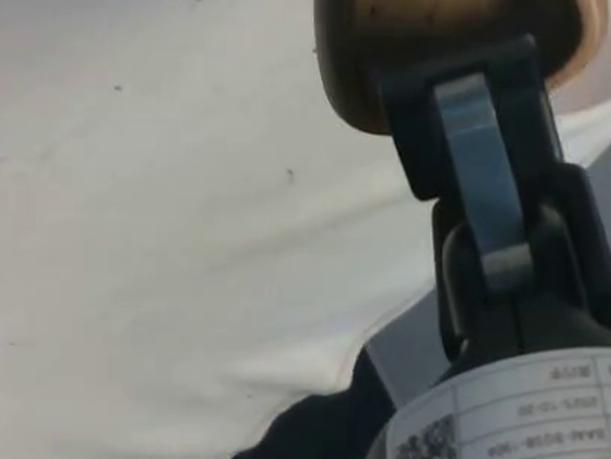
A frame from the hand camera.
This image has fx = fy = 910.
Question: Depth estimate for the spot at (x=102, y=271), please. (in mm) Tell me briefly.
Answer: Estimated at 437 mm.

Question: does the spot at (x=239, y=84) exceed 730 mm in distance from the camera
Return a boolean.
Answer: False

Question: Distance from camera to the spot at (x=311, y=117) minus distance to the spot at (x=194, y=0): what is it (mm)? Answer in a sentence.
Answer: It's 95 mm deeper.

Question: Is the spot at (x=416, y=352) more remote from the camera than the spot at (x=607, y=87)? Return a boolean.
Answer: True

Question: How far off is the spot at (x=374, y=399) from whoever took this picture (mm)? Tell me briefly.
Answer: 1495 mm from the camera.

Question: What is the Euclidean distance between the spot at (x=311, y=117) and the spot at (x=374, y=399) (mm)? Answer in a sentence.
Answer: That's roughly 1151 mm.

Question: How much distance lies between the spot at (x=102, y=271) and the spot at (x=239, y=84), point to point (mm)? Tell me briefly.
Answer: About 132 mm, straight-line.

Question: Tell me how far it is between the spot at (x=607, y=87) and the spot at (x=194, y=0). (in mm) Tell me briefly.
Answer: Just about 183 mm.

